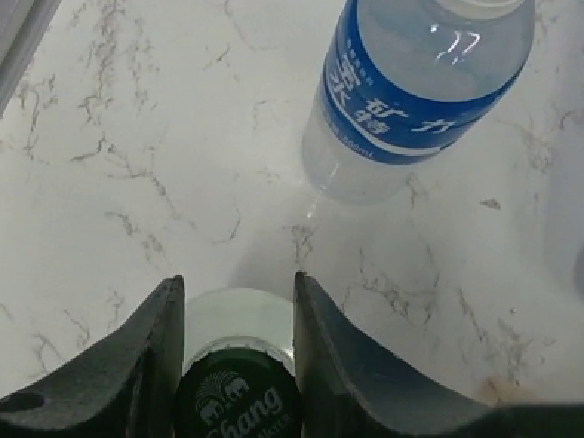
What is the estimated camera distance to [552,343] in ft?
1.105

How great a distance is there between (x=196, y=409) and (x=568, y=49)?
1.150 ft

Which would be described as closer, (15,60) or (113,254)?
(113,254)

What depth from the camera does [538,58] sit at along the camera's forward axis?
36.7 cm

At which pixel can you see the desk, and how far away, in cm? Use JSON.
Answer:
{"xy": [134, 131], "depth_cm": 34.2}

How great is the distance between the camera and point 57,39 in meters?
0.349

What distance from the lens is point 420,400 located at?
0.076 m

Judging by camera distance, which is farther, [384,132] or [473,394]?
[473,394]

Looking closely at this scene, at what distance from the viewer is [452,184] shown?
349 mm

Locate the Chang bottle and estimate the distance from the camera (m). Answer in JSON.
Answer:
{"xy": [239, 414], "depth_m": 0.108}

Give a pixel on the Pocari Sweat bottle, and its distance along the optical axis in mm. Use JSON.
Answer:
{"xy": [432, 70], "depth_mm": 180}

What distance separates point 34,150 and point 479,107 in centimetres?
25.8

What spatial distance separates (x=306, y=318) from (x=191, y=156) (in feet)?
0.765

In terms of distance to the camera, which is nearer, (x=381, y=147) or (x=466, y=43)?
(x=466, y=43)

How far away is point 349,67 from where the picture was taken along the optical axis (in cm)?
19.9

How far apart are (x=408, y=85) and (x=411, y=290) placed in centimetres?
17.7

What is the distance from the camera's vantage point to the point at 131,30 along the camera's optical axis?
0.352 metres

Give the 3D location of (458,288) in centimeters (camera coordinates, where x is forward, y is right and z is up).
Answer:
(33.9, 9.4, -4.0)

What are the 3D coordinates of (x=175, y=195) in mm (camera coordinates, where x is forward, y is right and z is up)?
(337, -68, 14)

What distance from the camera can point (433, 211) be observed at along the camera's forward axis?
0.346 metres
